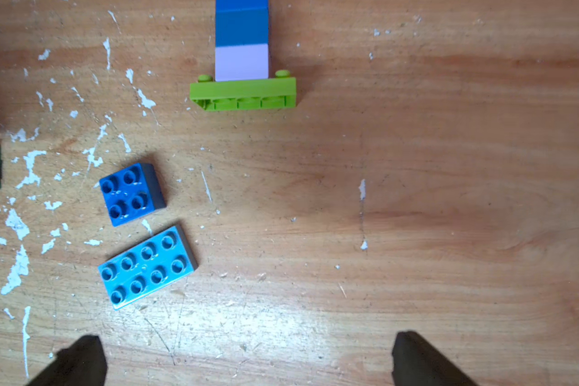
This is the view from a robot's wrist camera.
(1) Is the blue brick @ x=152, y=264 to the gripper's left or to its right?
Solution: left
(2) Would moving the gripper 4 centimeters in its pointing direction leave it still before the blue brick @ x=152, y=264? True or false?
Solution: True
